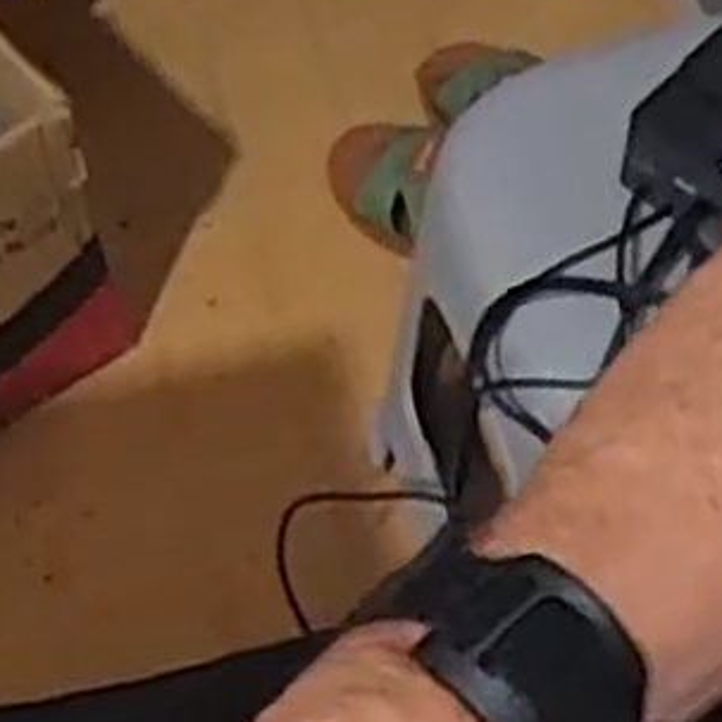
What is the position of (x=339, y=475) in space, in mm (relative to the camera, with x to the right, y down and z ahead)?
(-14, 73, 1037)

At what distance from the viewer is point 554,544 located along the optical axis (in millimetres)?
309

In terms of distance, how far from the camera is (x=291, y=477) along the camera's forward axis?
102.8cm

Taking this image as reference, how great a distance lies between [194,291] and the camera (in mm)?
1056

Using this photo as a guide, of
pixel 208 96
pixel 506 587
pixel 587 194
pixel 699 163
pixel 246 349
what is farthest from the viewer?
pixel 208 96

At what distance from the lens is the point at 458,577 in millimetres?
302

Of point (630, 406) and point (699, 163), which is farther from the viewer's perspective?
point (699, 163)

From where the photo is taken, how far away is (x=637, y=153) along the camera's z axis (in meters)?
0.705

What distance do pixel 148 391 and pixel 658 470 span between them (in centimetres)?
73.7

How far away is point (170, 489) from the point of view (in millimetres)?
1008

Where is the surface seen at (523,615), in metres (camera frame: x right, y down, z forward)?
(0.030, 0.047, 0.297)

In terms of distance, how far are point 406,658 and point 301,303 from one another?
79.3cm

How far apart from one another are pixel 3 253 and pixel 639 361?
2.070 ft

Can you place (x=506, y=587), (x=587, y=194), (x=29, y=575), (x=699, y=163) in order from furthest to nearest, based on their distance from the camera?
(x=29, y=575) → (x=587, y=194) → (x=699, y=163) → (x=506, y=587)

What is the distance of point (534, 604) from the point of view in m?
0.298

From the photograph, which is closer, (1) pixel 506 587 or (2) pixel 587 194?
(1) pixel 506 587

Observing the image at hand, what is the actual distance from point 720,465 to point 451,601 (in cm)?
6.4

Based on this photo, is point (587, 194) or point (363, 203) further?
point (363, 203)

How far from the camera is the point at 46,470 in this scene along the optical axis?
99.0 centimetres

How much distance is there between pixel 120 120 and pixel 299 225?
0.605ft

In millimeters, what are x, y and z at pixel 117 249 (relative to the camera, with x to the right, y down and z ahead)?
(-172, -79, 1150)

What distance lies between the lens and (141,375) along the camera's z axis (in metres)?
1.035
